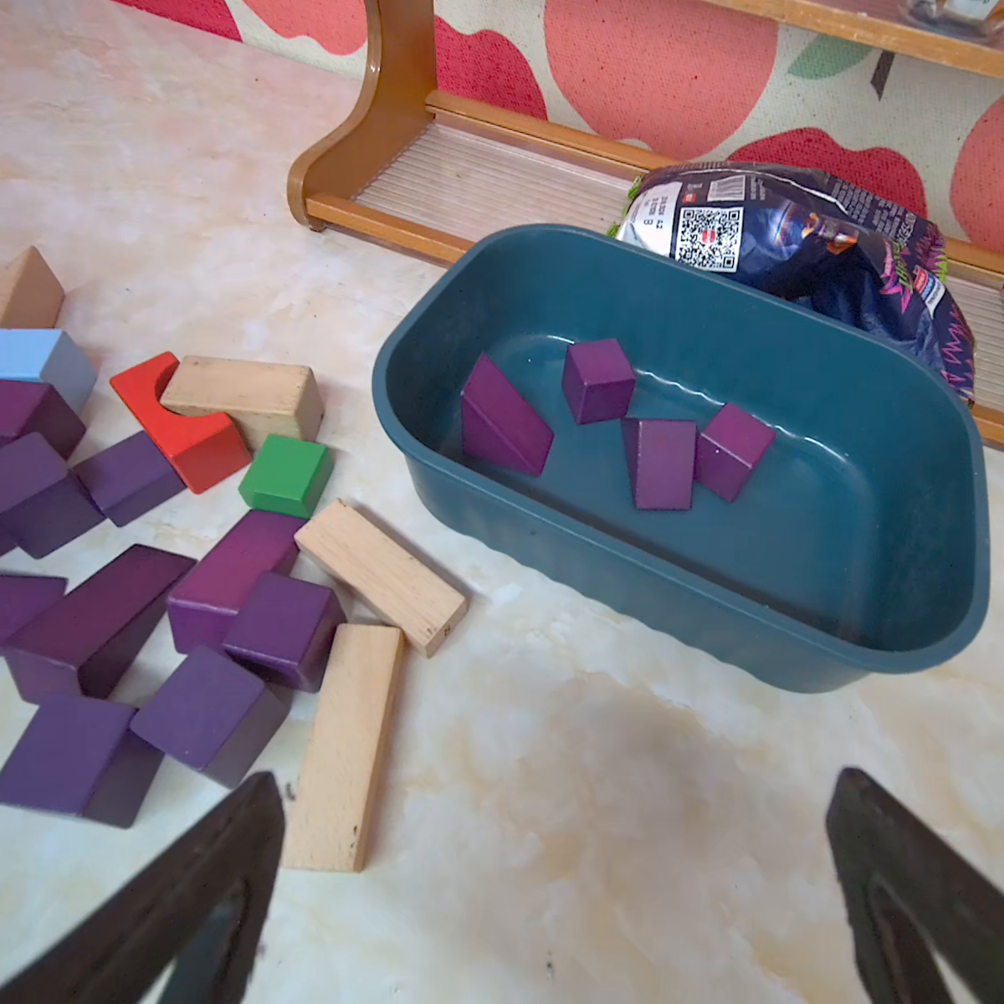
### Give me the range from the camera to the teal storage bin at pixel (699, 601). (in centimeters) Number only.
18.8

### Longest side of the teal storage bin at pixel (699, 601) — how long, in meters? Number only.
0.246

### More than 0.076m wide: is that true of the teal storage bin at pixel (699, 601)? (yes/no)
yes

